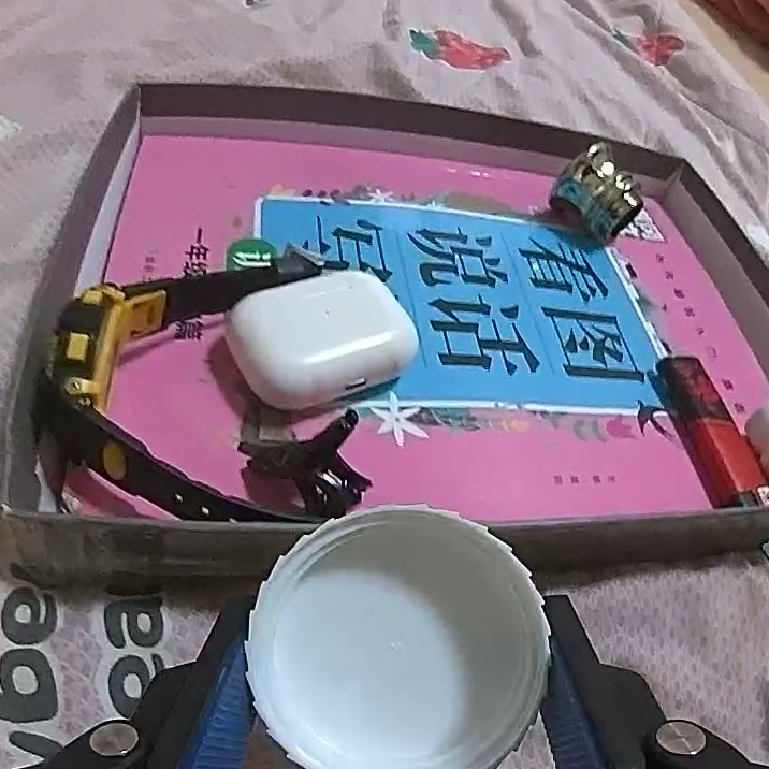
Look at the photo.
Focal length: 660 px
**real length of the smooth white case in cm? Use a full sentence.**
Based on the photo, the length of the smooth white case is estimated at 5.8 centimeters.

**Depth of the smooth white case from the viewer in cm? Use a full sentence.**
The smooth white case sits 20.4 centimeters from the camera.

